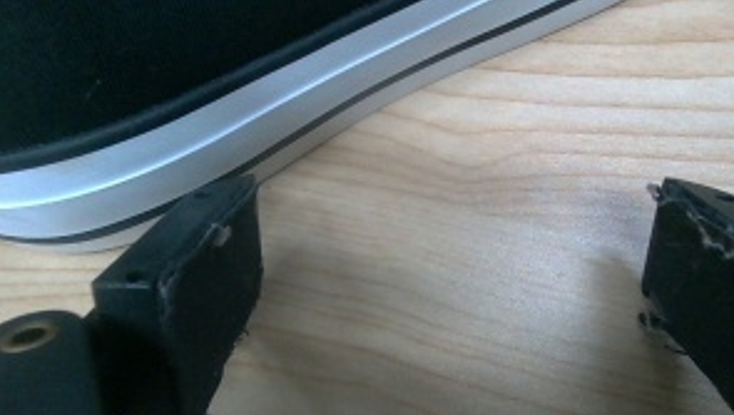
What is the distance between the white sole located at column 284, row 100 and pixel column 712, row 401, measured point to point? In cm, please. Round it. 9 centimetres
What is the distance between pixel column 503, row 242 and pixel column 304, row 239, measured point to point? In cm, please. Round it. 4 centimetres
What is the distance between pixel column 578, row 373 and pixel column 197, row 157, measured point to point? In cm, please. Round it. 8 centimetres
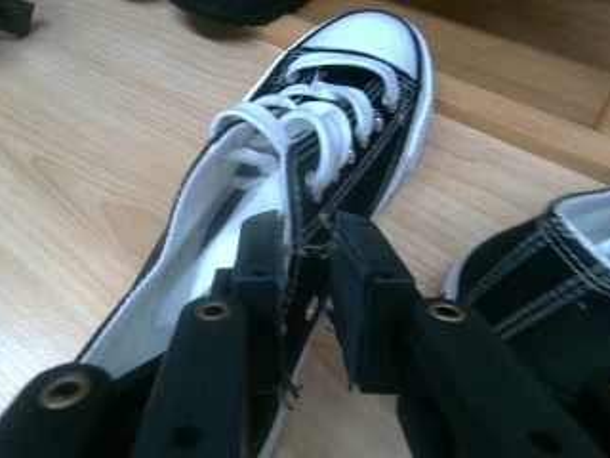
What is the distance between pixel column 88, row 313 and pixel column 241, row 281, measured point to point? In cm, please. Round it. 14 centimetres
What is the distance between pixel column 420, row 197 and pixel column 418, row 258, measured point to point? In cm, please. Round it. 3 centimetres
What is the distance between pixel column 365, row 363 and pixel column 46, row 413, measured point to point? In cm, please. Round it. 5 centimetres
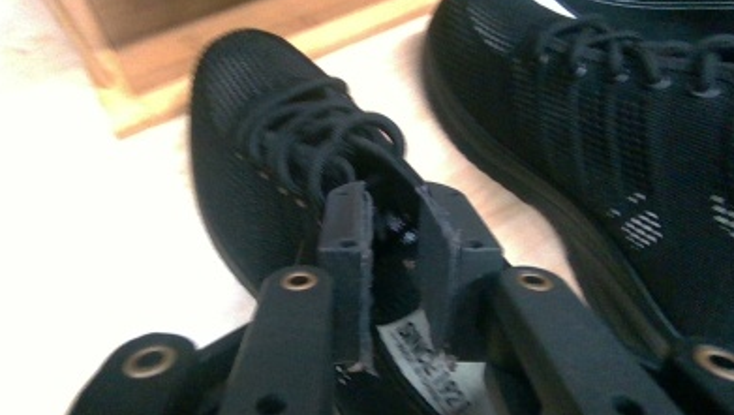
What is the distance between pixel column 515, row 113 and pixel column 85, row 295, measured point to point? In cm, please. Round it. 24 centimetres
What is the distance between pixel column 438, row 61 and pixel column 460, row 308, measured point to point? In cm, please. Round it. 21 centimetres
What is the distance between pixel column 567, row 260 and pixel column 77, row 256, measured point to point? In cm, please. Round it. 27 centimetres
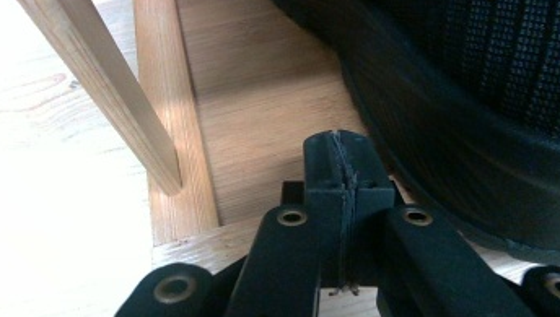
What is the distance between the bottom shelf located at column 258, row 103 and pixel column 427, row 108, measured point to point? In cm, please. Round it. 7 centimetres
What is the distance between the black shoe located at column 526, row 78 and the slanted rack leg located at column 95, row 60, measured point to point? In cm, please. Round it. 8 centimetres
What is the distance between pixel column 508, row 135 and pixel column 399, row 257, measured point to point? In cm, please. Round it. 3 centimetres
